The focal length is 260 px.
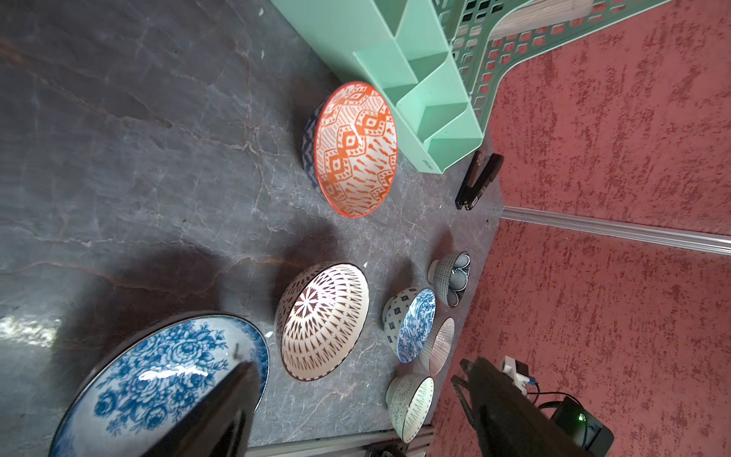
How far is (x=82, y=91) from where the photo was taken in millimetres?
148

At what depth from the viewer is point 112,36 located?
0.499 ft

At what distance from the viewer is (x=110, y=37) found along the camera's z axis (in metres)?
0.151

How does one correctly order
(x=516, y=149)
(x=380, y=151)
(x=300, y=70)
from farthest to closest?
(x=516, y=149), (x=380, y=151), (x=300, y=70)

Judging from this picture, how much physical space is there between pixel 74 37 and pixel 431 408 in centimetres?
91.4

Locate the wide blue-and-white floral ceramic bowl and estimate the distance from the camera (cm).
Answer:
[158, 375], 19.3 cm

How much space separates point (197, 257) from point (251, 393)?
0.154 meters

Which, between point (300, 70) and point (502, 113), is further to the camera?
point (502, 113)

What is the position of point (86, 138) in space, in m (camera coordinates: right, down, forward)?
(-0.163, -0.049, 0.152)

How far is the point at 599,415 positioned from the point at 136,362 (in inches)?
37.49

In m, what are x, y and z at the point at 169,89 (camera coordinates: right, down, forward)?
(-0.132, -0.089, 0.176)

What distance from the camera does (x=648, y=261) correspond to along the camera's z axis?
0.713 metres

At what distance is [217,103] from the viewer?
19.9 centimetres

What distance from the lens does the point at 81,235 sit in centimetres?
15.7

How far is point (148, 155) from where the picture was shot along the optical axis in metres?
0.174

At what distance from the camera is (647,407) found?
0.609 meters

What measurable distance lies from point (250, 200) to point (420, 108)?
26.2cm

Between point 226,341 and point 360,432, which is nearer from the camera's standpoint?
point 226,341
